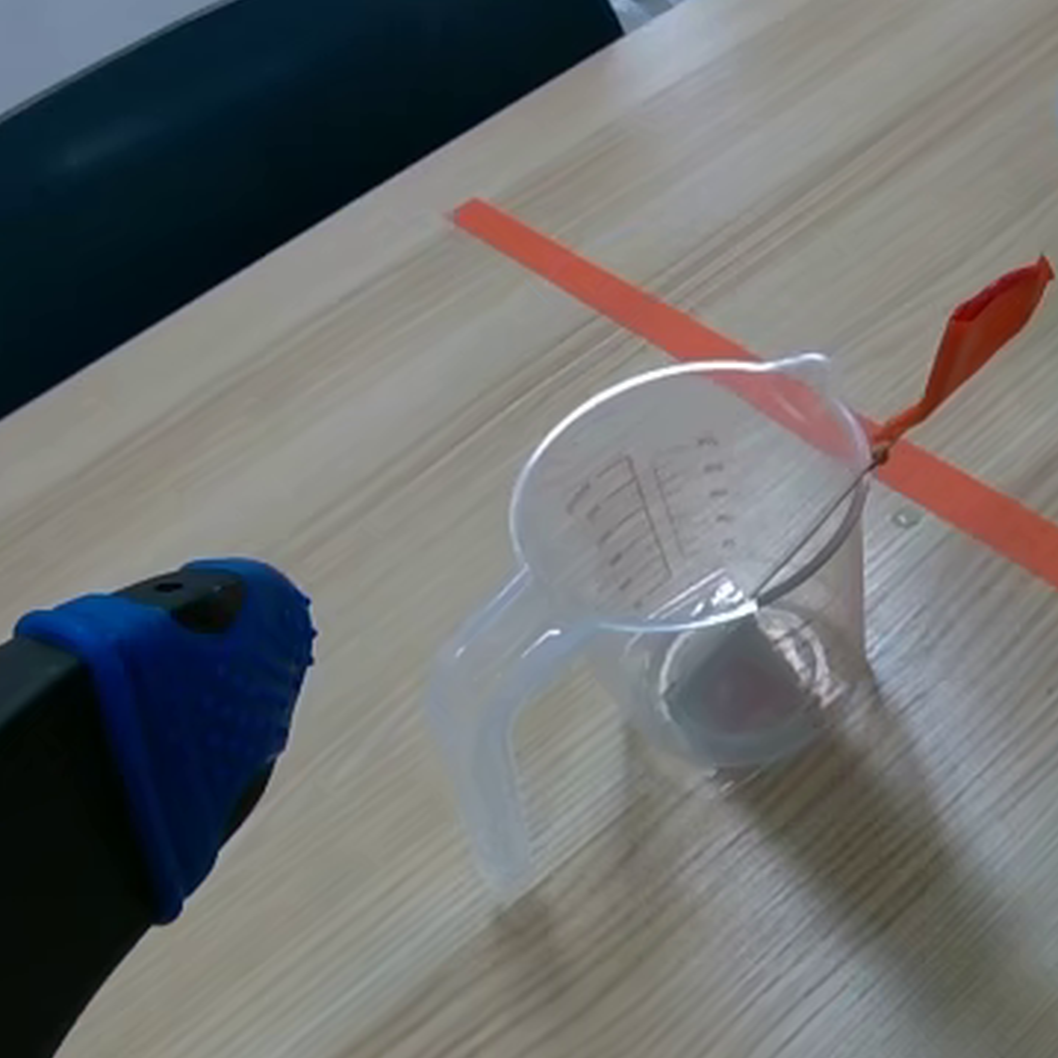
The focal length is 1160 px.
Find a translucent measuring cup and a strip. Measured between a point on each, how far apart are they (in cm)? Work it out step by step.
Translucent measuring cup: pixel (664, 508), depth ≈ 34.5 cm
Strip: pixel (991, 517), depth ≈ 36.7 cm
Gap in the image plane ≈ 10.4 cm
Depth gap = 36.7 − 34.5 = 2.2 cm
Straight-line distance = √(gap in the image plane² + depth gap²) = √(10.4² + 2.2²) = 10.6 cm
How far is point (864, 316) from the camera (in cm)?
44.8
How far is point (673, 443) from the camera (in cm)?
33.1
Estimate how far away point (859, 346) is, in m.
0.438
